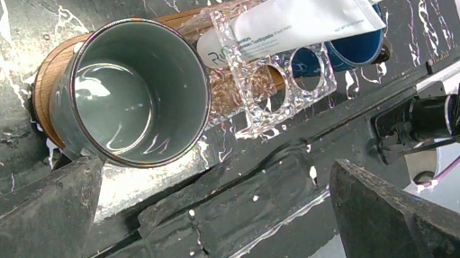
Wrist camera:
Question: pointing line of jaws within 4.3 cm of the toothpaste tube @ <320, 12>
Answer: No.

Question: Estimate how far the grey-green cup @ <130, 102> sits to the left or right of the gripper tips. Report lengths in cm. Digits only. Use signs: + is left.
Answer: 6.8

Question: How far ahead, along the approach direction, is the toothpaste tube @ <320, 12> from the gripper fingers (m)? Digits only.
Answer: 0.114

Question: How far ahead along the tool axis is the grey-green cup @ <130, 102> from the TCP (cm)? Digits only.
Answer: 12.5

